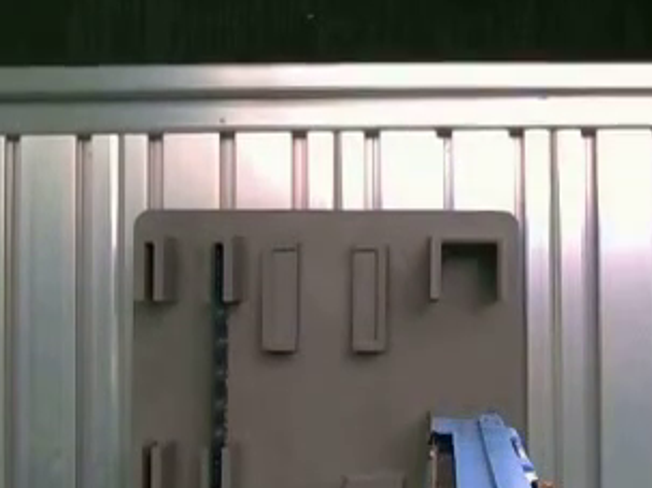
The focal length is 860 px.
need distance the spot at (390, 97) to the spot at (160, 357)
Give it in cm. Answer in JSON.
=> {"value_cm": 18.6}
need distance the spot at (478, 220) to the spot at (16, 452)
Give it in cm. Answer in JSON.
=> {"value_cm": 28.0}
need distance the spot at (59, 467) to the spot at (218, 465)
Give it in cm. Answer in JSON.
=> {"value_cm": 9.5}
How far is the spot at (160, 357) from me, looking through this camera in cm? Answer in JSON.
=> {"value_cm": 46.6}
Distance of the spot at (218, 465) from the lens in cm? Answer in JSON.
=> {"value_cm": 44.6}
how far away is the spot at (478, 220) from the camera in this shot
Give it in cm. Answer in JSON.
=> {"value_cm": 45.0}
